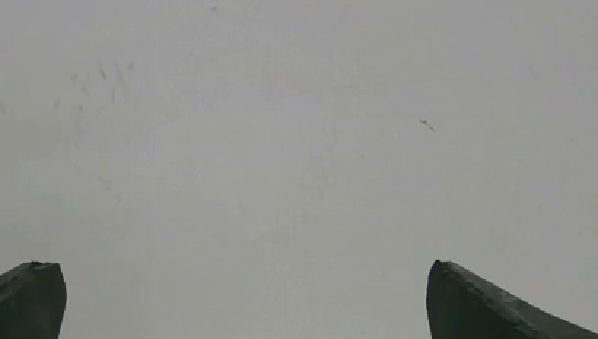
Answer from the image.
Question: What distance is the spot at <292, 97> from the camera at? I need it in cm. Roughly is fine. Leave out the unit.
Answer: 46

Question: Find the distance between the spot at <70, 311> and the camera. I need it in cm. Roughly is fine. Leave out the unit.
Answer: 37

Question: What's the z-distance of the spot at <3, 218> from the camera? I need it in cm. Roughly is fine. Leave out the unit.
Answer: 39

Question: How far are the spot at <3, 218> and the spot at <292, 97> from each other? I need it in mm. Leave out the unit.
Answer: 211

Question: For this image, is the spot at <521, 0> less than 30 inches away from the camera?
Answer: yes

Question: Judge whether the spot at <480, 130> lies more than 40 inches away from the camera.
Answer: no

